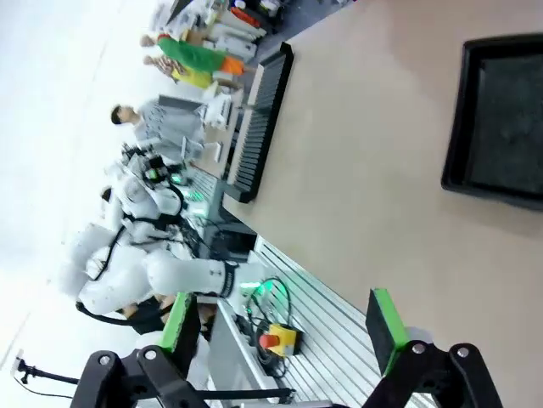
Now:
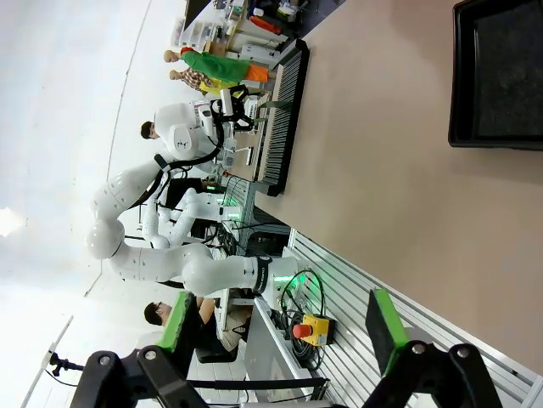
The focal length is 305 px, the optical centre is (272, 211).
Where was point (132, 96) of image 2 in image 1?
[104, 80]
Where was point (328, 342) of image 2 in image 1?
[295, 353]
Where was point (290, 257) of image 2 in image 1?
[257, 263]
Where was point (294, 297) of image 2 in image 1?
[260, 304]
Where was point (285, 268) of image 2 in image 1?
[252, 274]
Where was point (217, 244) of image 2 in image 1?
[181, 239]
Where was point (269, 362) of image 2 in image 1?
[232, 367]
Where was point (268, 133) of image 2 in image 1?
[242, 135]
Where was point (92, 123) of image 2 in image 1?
[61, 105]
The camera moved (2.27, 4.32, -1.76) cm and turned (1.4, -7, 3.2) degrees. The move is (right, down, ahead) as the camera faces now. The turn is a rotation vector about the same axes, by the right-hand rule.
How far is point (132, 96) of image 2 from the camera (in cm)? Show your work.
In image 1: (104, 80)
Lens distortion: too large to triangulate
Estimated depth: about 460.5 cm
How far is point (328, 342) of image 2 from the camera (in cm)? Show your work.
In image 1: (295, 353)
Lens distortion: too large to triangulate
Estimated depth: about 79.1 cm
